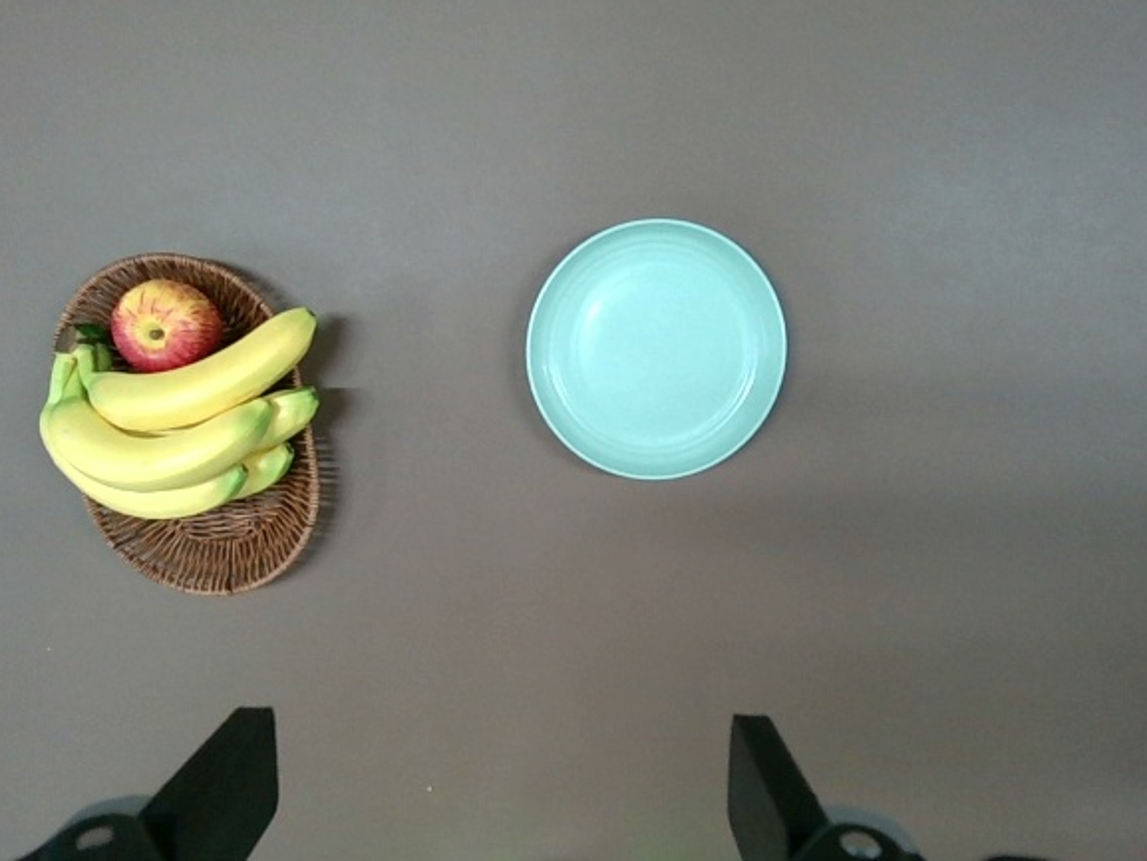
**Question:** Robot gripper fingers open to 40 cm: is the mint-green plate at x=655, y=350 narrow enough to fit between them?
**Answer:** Yes.

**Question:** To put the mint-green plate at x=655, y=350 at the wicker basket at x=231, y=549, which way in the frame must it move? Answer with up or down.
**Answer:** down

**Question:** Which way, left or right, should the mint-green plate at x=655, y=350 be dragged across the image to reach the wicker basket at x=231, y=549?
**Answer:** left

